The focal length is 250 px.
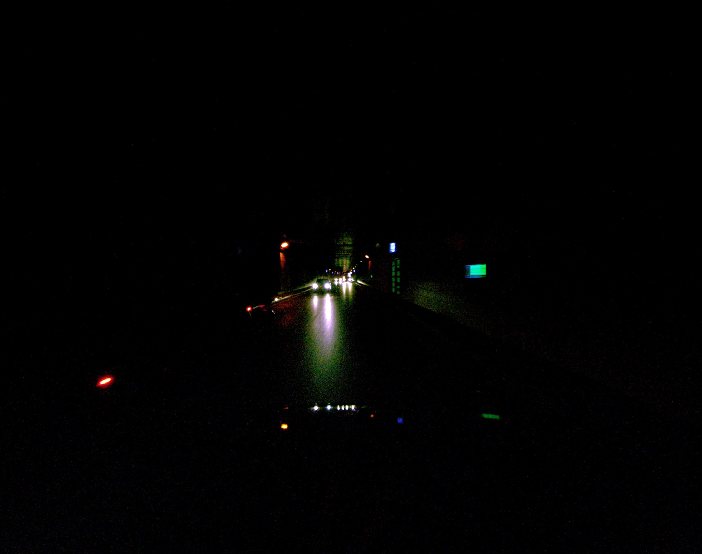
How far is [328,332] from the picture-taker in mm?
7511

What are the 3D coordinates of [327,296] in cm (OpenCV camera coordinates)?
(-218, 142, 2105)

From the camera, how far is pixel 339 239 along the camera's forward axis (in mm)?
19821

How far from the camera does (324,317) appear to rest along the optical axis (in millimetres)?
10302

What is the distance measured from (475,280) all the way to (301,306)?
35.2ft

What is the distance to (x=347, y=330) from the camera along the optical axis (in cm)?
772

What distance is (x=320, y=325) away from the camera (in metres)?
8.61

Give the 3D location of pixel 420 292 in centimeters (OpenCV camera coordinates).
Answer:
(276, 50, 1004)

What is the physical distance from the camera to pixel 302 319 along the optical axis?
32.6 feet

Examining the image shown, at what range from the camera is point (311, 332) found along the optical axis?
7500mm

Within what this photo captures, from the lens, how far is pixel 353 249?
26635mm

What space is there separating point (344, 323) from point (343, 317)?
1.27 meters

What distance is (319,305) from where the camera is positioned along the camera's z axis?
14639 mm

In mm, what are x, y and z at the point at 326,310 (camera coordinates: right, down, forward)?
(-1290, 1528, 12194)
